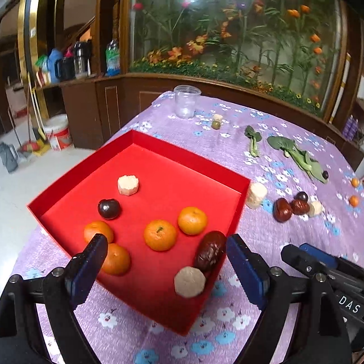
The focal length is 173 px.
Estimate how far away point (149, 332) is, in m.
0.130
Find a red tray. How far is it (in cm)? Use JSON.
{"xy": [140, 157], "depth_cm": 30.9}
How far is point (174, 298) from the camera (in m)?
0.157
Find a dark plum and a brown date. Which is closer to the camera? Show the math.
Dark plum: at (109, 209), depth ≈ 20.5 cm
Brown date: at (210, 250), depth ≈ 17.1 cm
Compare the depths: 17.1 < 20.5
Closer to the camera: brown date
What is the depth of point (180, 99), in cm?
43.3
